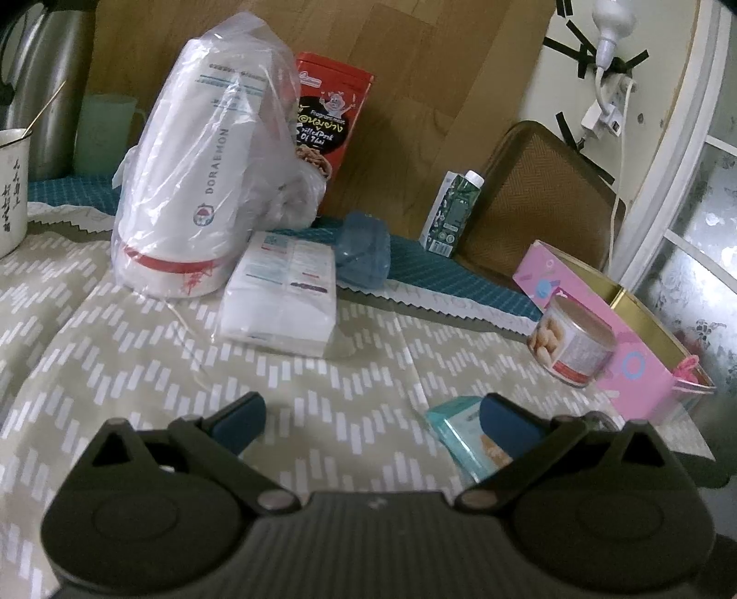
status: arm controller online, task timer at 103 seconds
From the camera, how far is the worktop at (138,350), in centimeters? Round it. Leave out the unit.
14
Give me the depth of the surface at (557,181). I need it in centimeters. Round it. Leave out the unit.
51
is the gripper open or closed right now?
it's open
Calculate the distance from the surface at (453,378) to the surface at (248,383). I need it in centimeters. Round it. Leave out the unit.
13
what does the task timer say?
103 seconds
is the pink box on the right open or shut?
it's open
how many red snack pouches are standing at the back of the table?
there's one red pouch.
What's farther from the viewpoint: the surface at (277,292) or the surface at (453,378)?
surface at (453,378)
